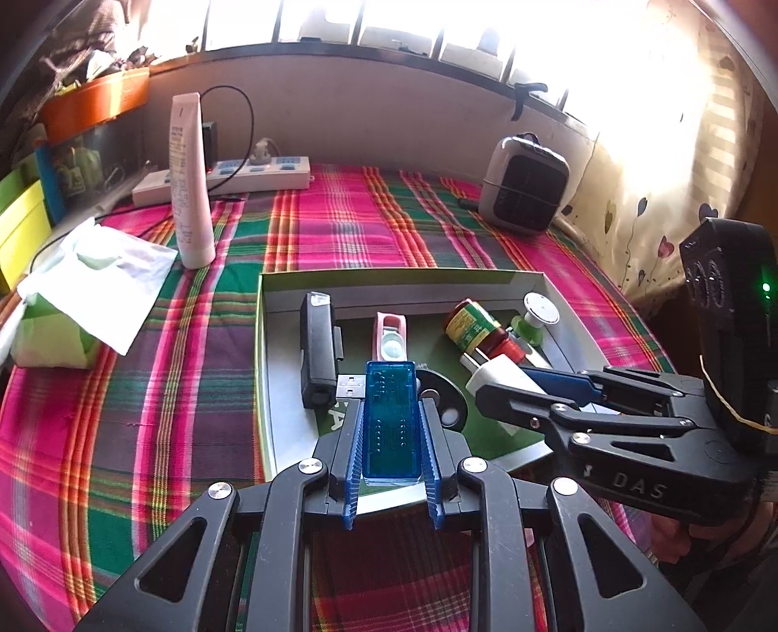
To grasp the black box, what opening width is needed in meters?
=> 0.023 m.
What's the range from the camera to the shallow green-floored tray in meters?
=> 0.208 m.
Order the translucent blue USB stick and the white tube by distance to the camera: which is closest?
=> The translucent blue USB stick.
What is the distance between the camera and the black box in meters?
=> 0.156 m.
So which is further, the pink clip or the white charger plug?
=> The pink clip.
